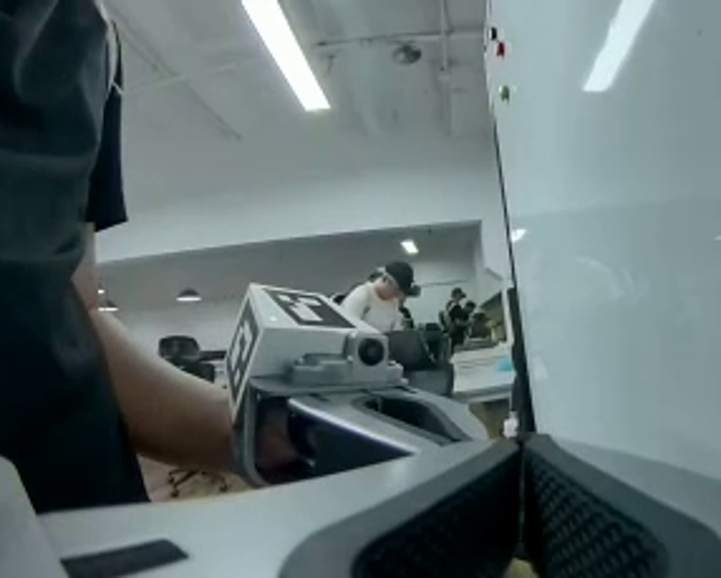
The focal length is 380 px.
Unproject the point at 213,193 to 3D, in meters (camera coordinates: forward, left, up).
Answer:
(4.339, 1.631, 0.989)

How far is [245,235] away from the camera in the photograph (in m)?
4.247

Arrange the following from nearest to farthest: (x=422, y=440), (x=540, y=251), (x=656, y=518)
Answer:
(x=656, y=518) < (x=422, y=440) < (x=540, y=251)

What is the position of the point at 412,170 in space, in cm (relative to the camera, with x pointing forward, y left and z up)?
(383.7, -47.7, 120.4)

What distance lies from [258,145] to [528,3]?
13.978ft

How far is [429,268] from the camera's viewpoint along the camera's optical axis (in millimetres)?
4262

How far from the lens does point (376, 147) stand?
3928mm

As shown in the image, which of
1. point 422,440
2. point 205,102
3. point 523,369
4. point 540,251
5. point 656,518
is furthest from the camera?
point 205,102

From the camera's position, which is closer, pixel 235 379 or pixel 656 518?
pixel 656 518

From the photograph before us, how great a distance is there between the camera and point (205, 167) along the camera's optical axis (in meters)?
4.366

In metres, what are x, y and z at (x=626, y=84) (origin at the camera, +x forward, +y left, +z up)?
(0.165, -0.144, 0.122)

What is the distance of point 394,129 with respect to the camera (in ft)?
12.609

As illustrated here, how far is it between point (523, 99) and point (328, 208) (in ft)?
12.052

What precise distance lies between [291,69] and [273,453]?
2.743 metres

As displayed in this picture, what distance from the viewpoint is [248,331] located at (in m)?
0.243

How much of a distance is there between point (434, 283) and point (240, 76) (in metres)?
2.731

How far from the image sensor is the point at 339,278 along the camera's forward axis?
177.94 inches

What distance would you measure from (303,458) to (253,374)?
0.052 meters

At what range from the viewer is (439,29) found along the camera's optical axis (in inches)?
89.04

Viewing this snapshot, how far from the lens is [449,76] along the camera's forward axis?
109.38 inches

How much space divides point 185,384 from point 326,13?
107.52 inches

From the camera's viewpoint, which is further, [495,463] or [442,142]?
[442,142]
